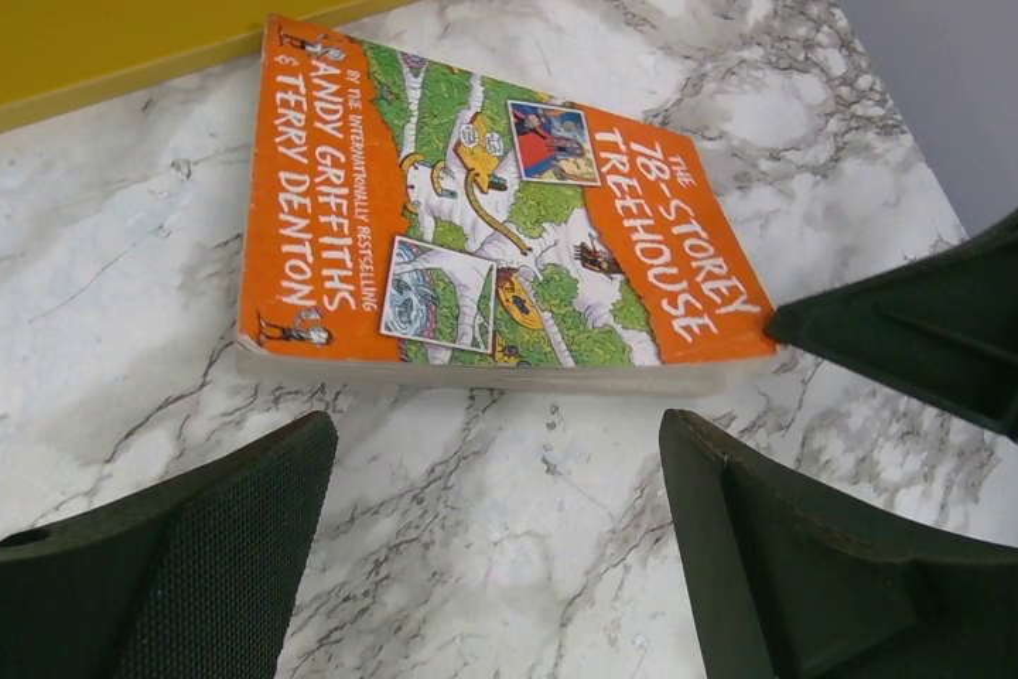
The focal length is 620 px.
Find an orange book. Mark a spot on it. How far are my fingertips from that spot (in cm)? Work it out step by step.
Where the fingertips would meet: at (495, 423), depth ~ 14.9 cm
Orange book: at (488, 229), depth ~ 23.0 cm
Forward = object depth - fingertip depth = 23.0 - 14.9 = 8.1 cm
Right of the fingertips ~ -0.7 cm
Down from the fingertips ~ -6.2 cm
Straight-line distance = sqrt(forward**2 + right**2 + down**2) = sqrt(8.1**2 + (-0.7)**2 + (-6.2)**2) = 10.2 cm
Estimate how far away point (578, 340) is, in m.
0.23
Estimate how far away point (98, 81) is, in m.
0.20
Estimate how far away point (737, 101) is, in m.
0.37
